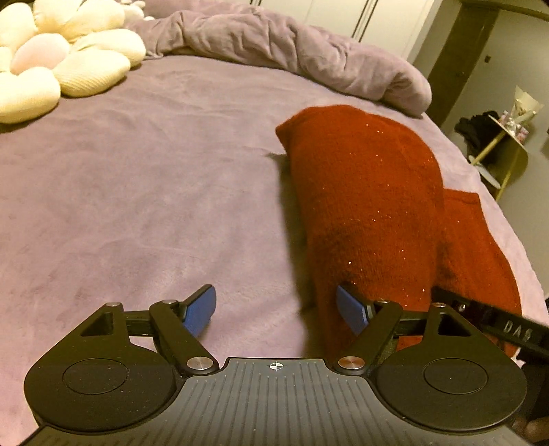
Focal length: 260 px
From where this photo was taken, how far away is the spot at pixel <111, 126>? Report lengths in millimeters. 286 millimeters.
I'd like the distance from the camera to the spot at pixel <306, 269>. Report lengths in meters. 0.216 meters.
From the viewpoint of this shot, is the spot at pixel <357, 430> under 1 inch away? No.
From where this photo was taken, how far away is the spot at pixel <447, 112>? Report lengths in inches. 91.0 inches.
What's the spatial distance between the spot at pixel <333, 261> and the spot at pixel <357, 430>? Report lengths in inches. 4.6 inches.
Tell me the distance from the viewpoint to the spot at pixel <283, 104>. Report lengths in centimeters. 45.6 centimeters.
